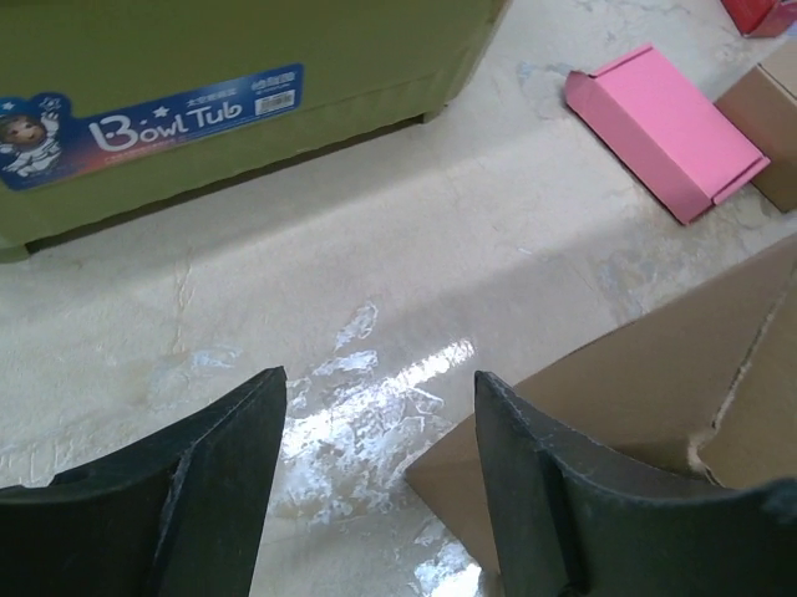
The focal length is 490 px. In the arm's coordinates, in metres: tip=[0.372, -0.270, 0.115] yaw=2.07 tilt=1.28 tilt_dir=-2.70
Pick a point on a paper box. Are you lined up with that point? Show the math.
Paper box: at (760, 105)
Going straight down, the gripper lands at: (345, 436)
Gap right in the image ~ 0.279 m
Gap up in the image ~ 0.234 m
Image right, in the arm's axes = (cos(yaw), sin(yaw)) = (cos(2.07), sin(2.07)) = (-0.479, 0.878)
Image up, in the arm's axes = (-sin(yaw), cos(yaw)) = (-0.878, -0.479)
Move = gap right * image right + gap up * image up = 0.279 * (-0.479, 0.878) + 0.234 * (-0.878, -0.479) = (-0.339, 0.133) m
Goal = tip + move = (0.372, -0.270) + (-0.339, 0.133) = (0.033, -0.137) m
Distance to move = sqrt((-0.339)**2 + 0.133**2) = 0.364 m
Lined up (within 0.02 m)? 0.364 >= 0.02, so no
